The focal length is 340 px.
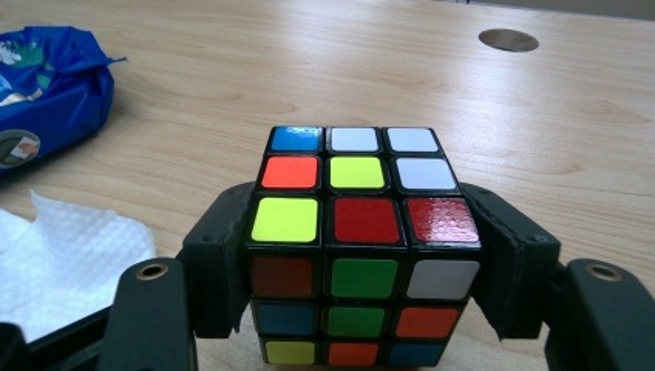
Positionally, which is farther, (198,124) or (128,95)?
(128,95)

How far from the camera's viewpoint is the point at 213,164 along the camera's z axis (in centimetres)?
18.5

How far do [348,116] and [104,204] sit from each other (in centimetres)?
14.4

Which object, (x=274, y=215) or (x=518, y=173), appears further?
(x=518, y=173)

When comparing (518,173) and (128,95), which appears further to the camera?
(128,95)

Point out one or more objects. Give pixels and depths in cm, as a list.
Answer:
- puzzle cube (356, 248): 6.9 cm

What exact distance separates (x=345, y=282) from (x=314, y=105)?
0.17 meters

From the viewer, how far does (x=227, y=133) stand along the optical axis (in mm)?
204

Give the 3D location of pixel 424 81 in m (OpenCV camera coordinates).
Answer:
(0.071, -0.076, 0.244)

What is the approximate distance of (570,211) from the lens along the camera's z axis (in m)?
0.16

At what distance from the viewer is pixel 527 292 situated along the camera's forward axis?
67mm

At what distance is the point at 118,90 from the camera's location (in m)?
0.24

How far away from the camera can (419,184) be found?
0.272 ft

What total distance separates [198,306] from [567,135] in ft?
0.72

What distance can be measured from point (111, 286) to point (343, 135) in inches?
4.15

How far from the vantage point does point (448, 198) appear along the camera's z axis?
0.08 meters

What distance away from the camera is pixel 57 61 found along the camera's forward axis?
0.22m

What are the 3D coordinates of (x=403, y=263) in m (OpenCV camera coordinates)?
(0.016, 0.016, 0.070)
